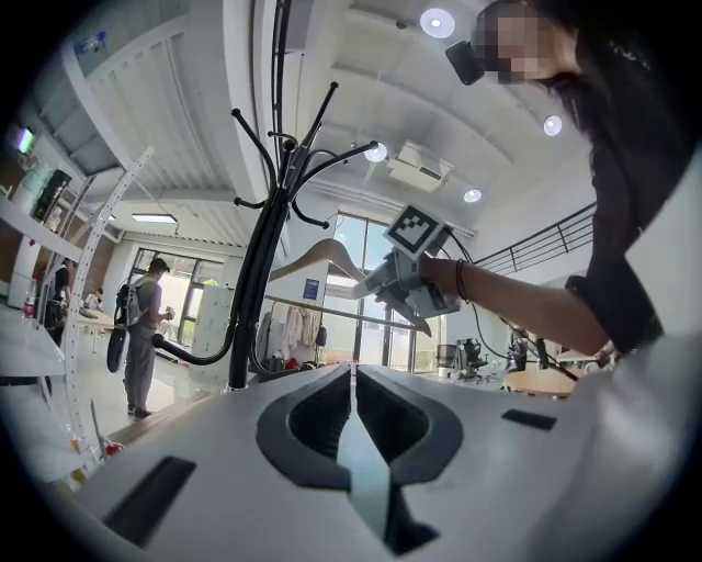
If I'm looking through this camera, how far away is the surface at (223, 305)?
270 cm
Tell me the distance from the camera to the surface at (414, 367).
403 cm
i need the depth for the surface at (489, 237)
460 cm
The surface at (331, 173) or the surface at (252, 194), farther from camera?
the surface at (331, 173)
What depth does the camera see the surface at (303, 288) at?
358 cm
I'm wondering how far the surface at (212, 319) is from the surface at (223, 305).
36 cm
